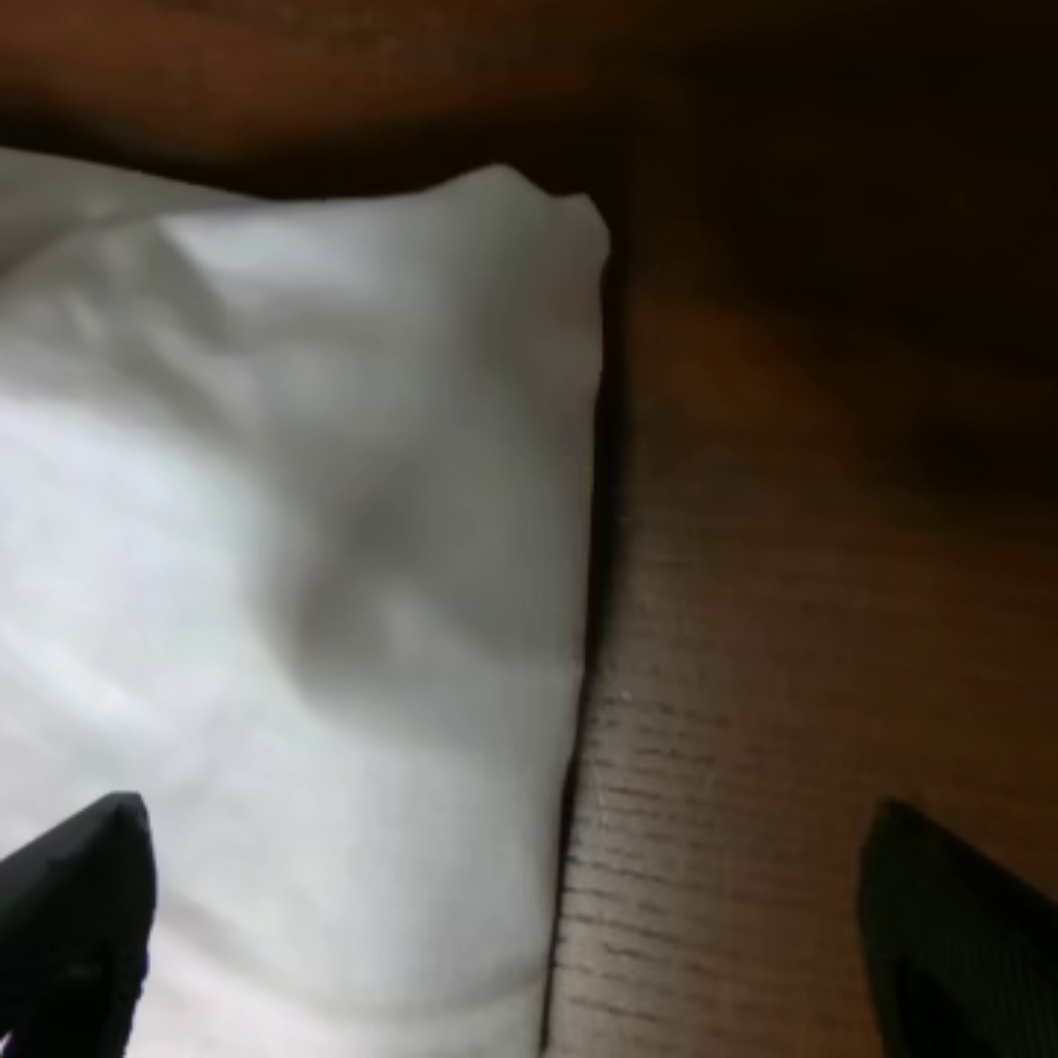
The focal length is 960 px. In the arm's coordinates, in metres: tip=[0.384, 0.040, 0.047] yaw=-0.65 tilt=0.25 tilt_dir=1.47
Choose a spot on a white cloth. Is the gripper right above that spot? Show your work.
White cloth: at (86, 451)
Spot straight below the gripper: (540, 734)
Gap right in the image ≈ -0.055 m
Gap up in the image ≈ 0.038 m
Image right, in the arm's axes = (cos(yaw), sin(yaw)) = (cos(-0.65), sin(-0.65)) = (0.796, -0.605)
Image up, in the arm's axes = (-sin(yaw), cos(yaw)) = (0.605, 0.796)
Move = gap right × image right + gap up × image up = -0.055 × (0.796, -0.605) + 0.038 × (0.605, 0.796) = (-0.021, 0.064) m
New position = tip + move = (0.384, 0.040) + (-0.021, 0.064) = (0.363, 0.104) m
Length of the move = √((-0.021)² + 0.064²) = 0.067 m
Lined up (within 0.02 m)? 0.067 ≥ 0.02, so no
